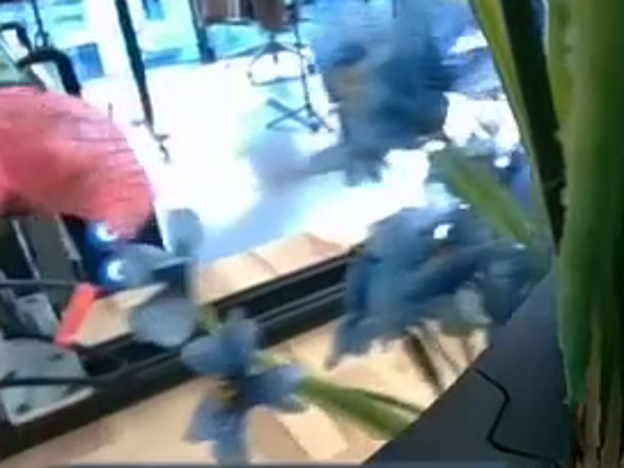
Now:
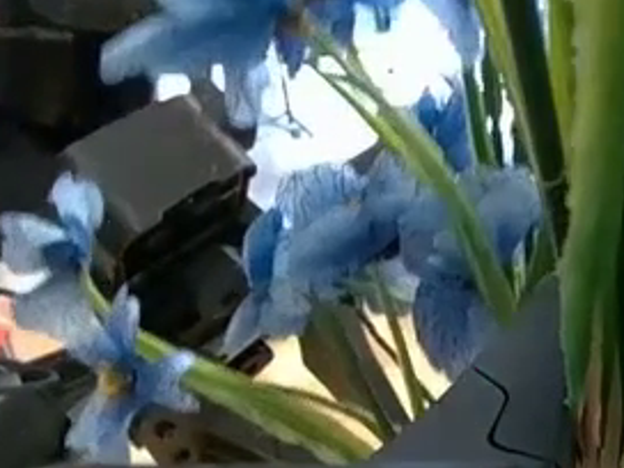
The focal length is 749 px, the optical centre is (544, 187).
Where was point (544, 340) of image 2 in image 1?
on the gripper
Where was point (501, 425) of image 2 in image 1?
on the gripper
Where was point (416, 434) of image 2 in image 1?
on the gripper
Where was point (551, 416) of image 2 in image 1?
on the gripper
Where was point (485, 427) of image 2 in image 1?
on the gripper
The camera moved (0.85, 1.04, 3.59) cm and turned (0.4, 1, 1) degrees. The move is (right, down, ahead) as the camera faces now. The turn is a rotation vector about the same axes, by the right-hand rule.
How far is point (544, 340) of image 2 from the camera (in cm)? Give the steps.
Same point in image 1: it moves with the camera, so can't triangulate
Depth by eye ≈ 8.2 cm
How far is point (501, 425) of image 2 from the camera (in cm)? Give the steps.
Same point in image 1: it moves with the camera, so can't triangulate
Depth by eye ≈ 6.4 cm
